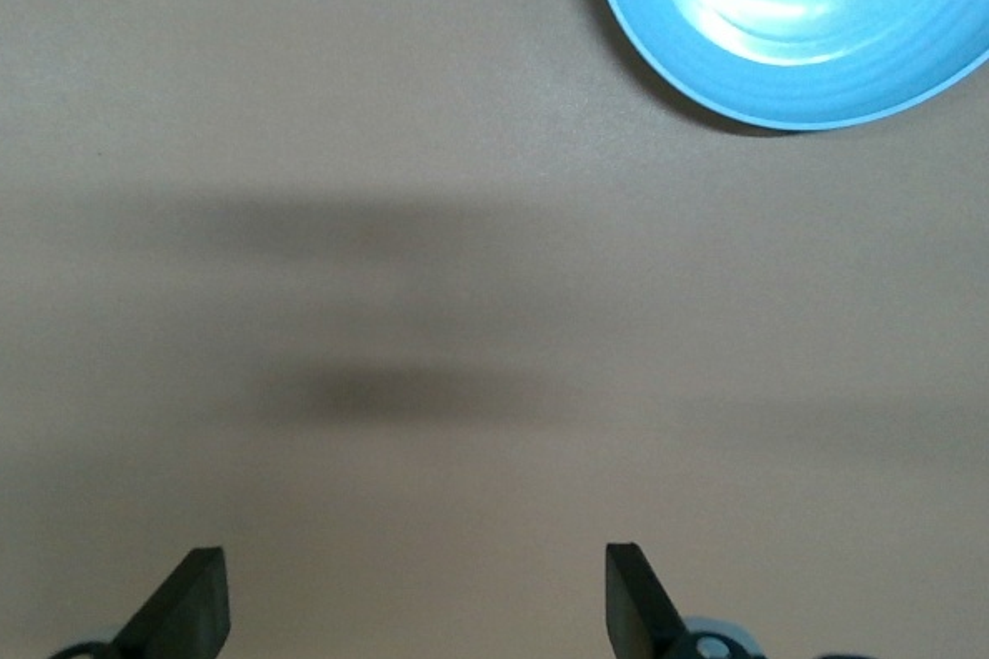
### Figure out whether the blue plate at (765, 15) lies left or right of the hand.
Right.

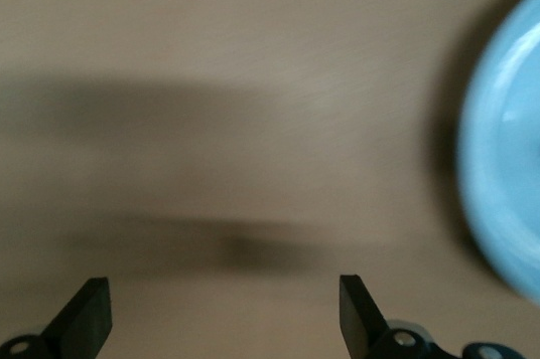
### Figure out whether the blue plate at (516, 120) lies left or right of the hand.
Right.

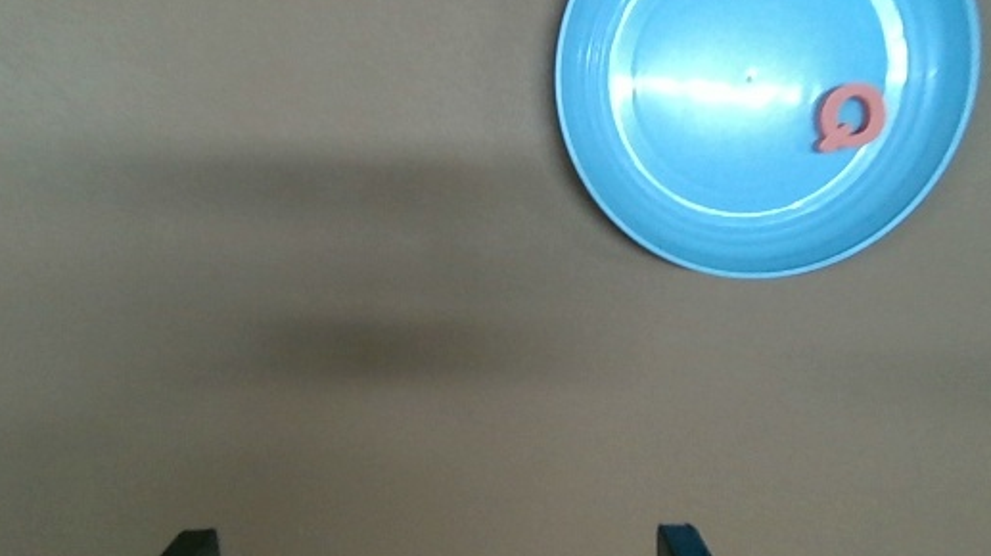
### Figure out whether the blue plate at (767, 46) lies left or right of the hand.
Right.

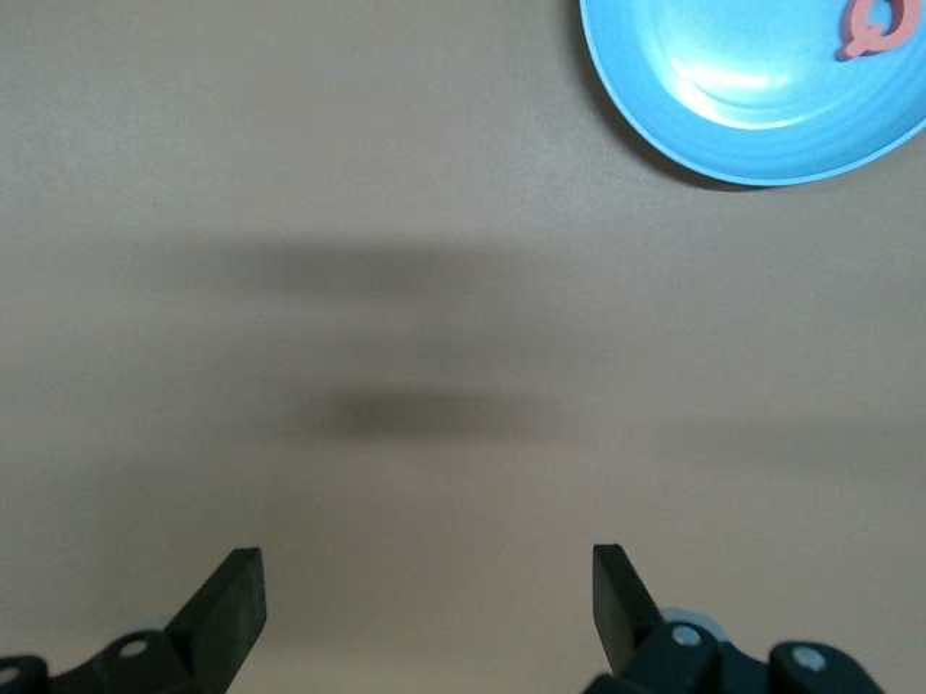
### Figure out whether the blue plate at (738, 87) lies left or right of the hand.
Right.

